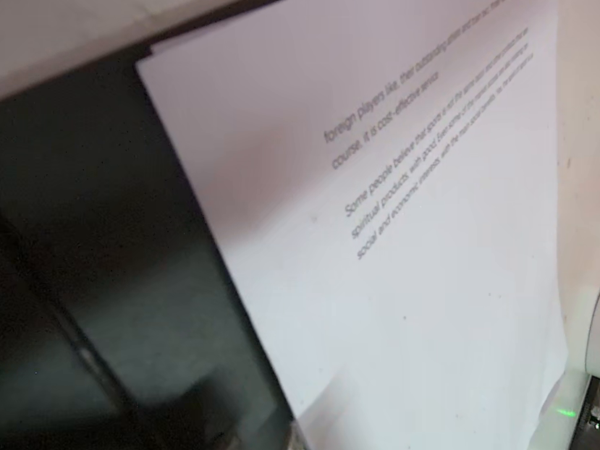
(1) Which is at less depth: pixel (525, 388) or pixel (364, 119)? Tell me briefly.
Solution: Pixel (364, 119), it seems.
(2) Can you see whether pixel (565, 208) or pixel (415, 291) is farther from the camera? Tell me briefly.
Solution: It's pixel (565, 208).
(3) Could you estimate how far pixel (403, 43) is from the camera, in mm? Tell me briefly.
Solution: I'd say 130 mm.
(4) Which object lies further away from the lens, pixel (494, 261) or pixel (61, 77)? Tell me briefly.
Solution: Pixel (494, 261).
